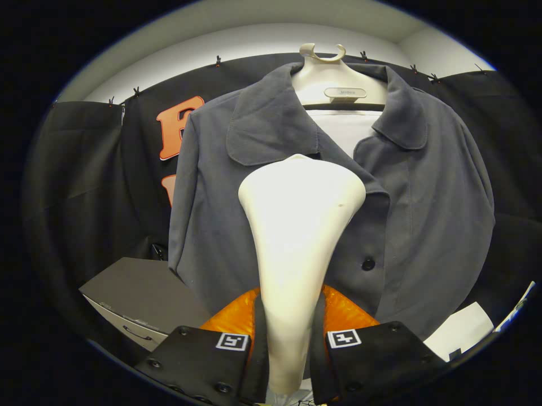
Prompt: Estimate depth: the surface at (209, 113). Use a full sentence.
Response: From the look of it, the surface at (209, 113) is 178 mm from the camera.

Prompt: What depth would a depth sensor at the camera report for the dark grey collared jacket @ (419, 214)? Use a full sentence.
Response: The distance between the lens and the dark grey collared jacket @ (419, 214) is 153 mm.

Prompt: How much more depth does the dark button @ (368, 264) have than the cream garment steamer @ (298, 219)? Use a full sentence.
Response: With the cream garment steamer @ (298, 219) set to zero depth, the dark button @ (368, 264) sits at 50 mm.

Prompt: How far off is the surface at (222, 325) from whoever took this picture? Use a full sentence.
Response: The surface at (222, 325) appears at a camera distance of 76 mm.

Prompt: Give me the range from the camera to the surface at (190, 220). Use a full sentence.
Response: In camera coordinates, the surface at (190, 220) has a depth of 173 mm.

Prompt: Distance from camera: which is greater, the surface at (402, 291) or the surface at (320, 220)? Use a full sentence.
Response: Given the surface at (402, 291) and the surface at (320, 220), the farther one from the lens is the surface at (402, 291).

